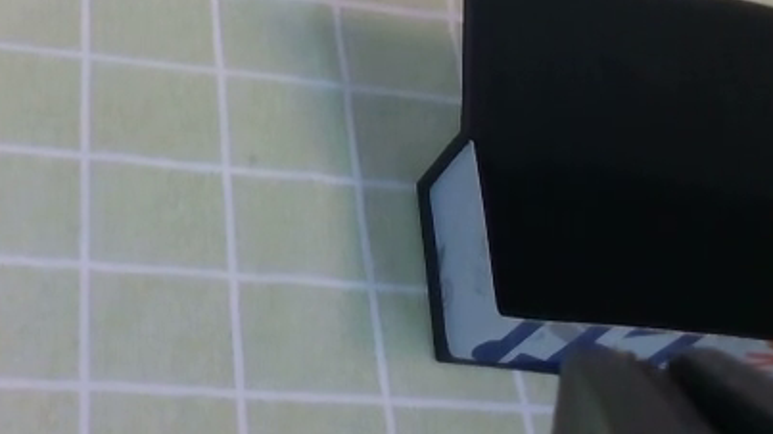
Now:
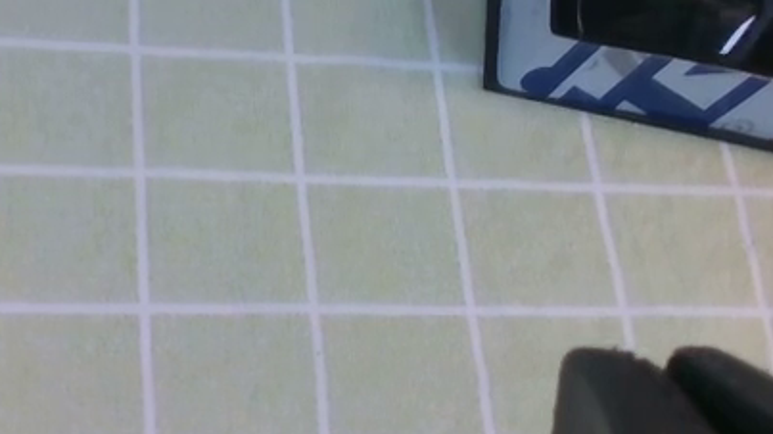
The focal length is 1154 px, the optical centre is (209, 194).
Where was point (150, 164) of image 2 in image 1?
[95, 377]
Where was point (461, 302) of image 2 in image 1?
out of view
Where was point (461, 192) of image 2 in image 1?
[395, 410]
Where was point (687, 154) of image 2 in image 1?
hidden
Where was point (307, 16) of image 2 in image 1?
[249, 236]
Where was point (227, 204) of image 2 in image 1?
[168, 418]
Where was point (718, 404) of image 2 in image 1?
on the gripper
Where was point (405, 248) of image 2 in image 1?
out of view
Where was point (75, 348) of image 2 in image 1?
out of view
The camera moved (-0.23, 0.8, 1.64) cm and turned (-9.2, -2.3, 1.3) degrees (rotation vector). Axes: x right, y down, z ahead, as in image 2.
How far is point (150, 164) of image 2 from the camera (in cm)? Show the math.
In image 1: (95, 377)
Lens distortion: small
Without the rotation = (95, 377) rotated by (9.2, 2.3, -1.3) degrees = (145, 192)
Shift in y = 192 - 164 = 28 px
Pixels from centre = 192 - 194 = -2 px
Depth = (focal length × move down - pixels from centre × move ahead) / shift = (1154 × 0.8 - (-2) × 1.64) / 28 = (923.2 - (-3.28)) / 28 = 926.48 / 28 = 33.1 cm
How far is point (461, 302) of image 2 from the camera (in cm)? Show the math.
In image 1: out of view, so can't triangulate
Depth ≈ 33.7 cm
